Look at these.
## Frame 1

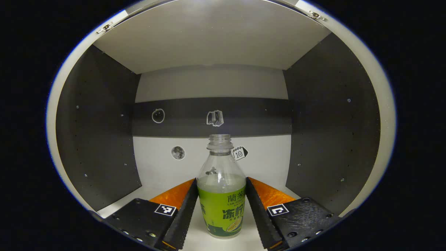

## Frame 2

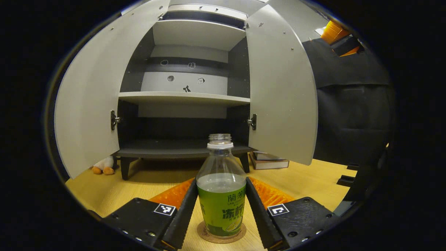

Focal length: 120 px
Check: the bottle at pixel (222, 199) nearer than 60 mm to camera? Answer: No.
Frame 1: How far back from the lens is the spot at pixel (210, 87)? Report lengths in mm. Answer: 291 mm.
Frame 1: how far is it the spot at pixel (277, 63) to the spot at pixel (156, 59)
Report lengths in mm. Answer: 327 mm.
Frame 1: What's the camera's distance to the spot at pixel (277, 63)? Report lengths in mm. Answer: 267 mm.
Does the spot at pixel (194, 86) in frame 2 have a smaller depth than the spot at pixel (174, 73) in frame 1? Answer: No.
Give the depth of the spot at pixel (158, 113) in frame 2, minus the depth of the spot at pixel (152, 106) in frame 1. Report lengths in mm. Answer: 238 mm.
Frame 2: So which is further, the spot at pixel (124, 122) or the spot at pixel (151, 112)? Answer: The spot at pixel (151, 112).
